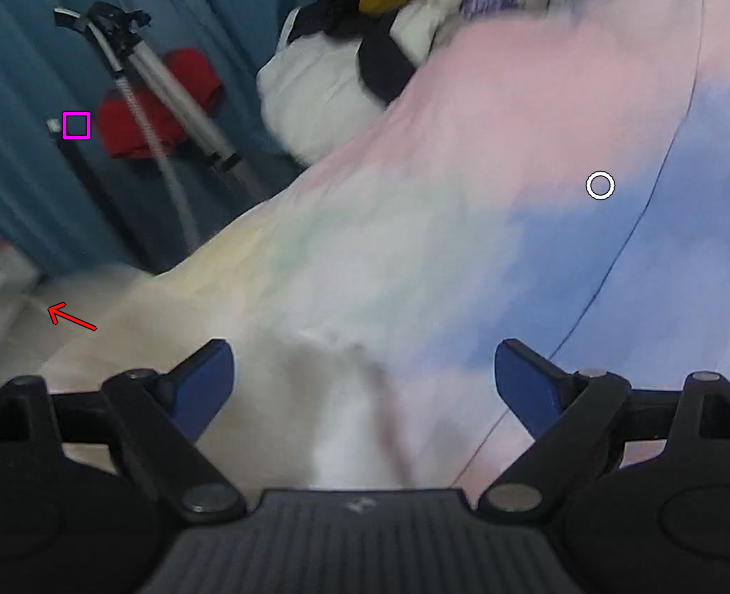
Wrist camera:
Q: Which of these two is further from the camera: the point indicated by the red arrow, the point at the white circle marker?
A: The point indicated by the red arrow.
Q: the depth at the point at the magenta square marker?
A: 1.49 m.
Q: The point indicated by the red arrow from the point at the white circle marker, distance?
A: 2.03 m.
